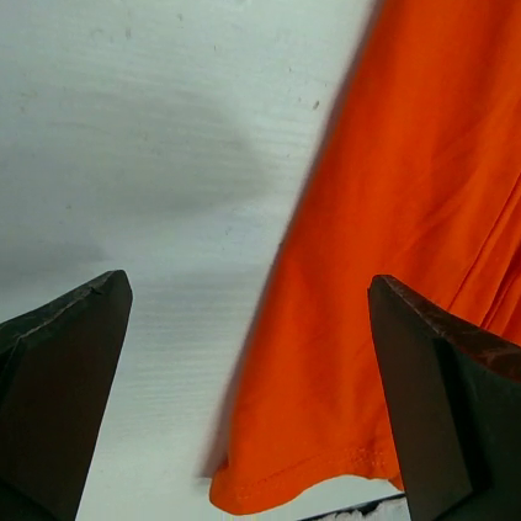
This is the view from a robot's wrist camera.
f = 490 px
How far forward is the orange fabric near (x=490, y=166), measured from the fingertips along where the gripper points?
Roughly 0.07 meters.
Tell me the sideways distance I'd have to cover to line up with the orange fabric.
It comes to 0.10 meters to the right.
